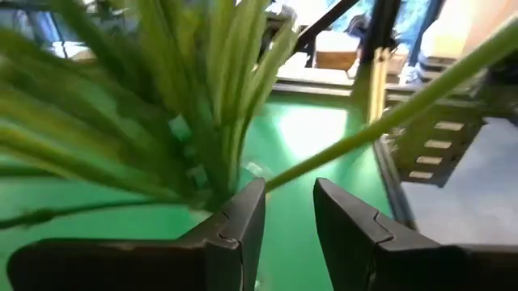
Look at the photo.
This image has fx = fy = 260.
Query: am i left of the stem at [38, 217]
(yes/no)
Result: No.
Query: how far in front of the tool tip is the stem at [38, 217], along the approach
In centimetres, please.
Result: About 14.9cm.
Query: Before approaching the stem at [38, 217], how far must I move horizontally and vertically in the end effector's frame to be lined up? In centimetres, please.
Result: Left: 26.0cm and down: 11.6cm.
